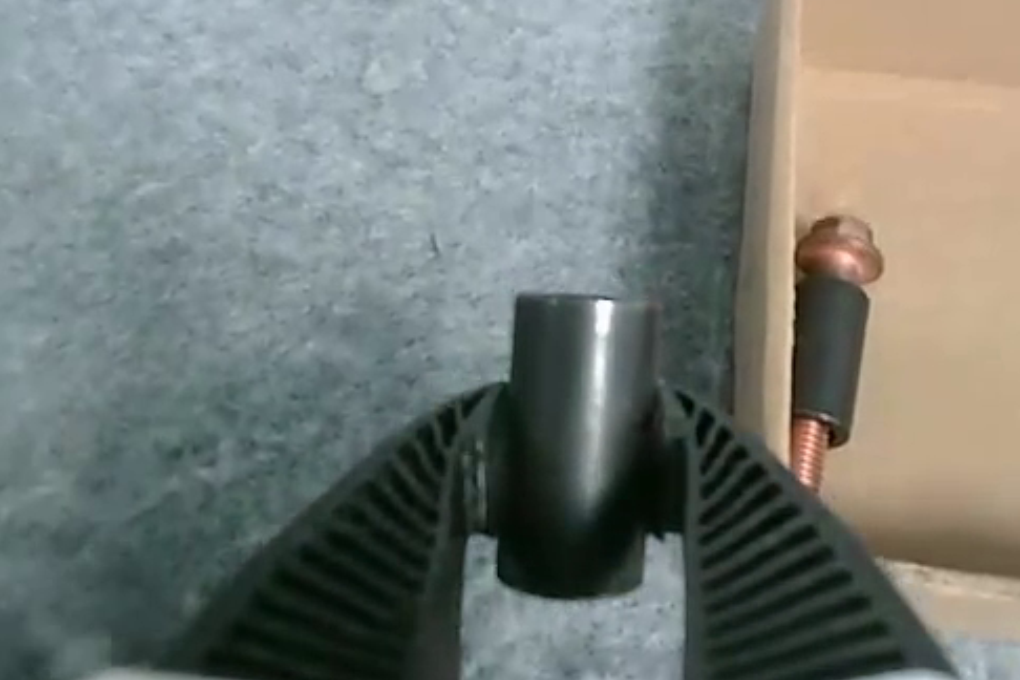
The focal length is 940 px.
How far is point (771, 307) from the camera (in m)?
0.165
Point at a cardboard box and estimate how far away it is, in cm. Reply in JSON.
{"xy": [777, 147], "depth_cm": 18.4}
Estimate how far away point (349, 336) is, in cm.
21.2
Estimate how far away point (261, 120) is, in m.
0.246
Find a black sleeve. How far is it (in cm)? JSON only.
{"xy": [582, 431], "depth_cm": 10.3}
